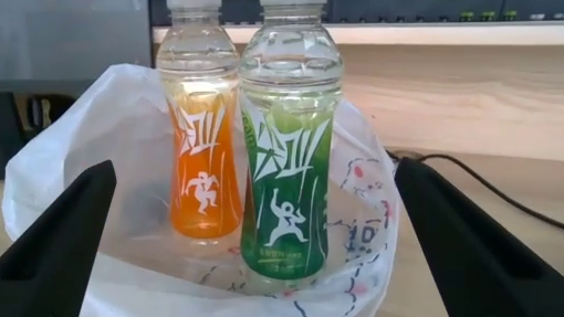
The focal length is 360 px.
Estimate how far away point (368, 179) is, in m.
0.34
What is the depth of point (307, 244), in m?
0.27
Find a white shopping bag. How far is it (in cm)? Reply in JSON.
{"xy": [170, 314], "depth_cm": 22.0}
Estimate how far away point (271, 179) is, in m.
0.25
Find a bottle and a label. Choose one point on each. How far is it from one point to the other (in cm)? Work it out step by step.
Bottle: pixel (291, 71), depth ≈ 21.1 cm
Label: pixel (289, 137), depth ≈ 22.6 cm
Gap in the image plane ≈ 3.7 cm
Depth gap = 22.6 - 21.1 = 1.5 cm
Straight-line distance = sqrt(gap in the image plane^2 + depth gap^2) = sqrt(3.7^2 + 1.5^2) = 4.0 cm
